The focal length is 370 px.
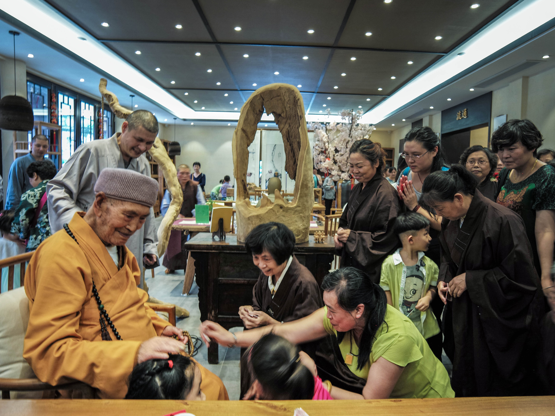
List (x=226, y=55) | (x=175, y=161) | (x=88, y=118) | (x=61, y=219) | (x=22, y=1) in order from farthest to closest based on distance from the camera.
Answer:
(x=175, y=161) → (x=88, y=118) → (x=226, y=55) → (x=22, y=1) → (x=61, y=219)

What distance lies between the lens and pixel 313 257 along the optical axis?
2.60m

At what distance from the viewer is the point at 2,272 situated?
2.67 metres

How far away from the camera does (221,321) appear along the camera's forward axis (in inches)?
107

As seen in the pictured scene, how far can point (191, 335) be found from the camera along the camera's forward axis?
3130 millimetres

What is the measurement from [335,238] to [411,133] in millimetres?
828

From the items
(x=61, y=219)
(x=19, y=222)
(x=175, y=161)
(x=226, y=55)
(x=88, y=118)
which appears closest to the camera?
(x=61, y=219)

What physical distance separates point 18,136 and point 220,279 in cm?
556

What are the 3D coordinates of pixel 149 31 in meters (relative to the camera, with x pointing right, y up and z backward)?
(-1.79, 2.50, -5.36)

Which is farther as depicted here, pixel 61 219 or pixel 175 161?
pixel 175 161

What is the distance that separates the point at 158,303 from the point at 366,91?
753 centimetres

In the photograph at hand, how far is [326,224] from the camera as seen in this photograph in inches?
129

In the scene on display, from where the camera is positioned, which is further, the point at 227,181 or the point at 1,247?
the point at 227,181

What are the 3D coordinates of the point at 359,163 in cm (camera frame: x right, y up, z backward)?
(53, 29, -237)

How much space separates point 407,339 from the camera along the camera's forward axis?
132 cm

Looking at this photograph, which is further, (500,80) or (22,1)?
(500,80)

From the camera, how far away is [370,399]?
1147 millimetres

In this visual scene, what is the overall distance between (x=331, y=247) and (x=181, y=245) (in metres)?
2.81

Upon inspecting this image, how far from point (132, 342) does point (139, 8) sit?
15.0ft

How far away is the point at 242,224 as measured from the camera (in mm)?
2629

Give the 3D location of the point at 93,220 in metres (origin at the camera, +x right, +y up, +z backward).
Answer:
(-0.65, -0.05, -1.37)

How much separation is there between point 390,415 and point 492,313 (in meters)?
0.83

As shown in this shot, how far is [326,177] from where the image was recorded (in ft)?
29.2
